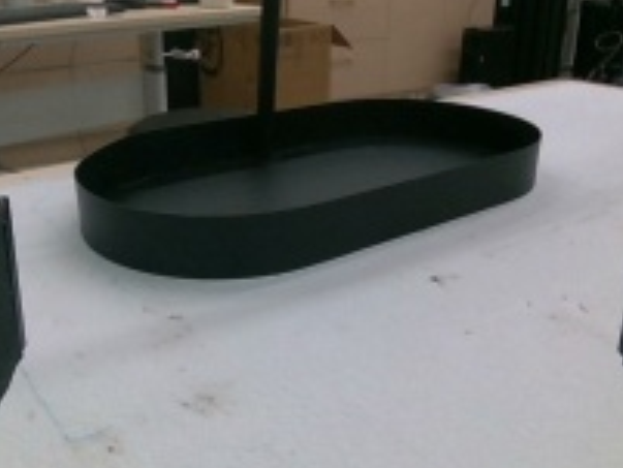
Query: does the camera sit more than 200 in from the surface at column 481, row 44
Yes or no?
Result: no
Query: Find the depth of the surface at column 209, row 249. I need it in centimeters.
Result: 29.1
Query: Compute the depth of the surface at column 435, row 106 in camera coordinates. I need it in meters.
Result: 0.505
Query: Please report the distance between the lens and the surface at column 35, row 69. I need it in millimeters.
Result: 2374
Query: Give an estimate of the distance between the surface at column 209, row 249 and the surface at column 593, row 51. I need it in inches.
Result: 151.6
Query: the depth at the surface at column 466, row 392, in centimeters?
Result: 23.0
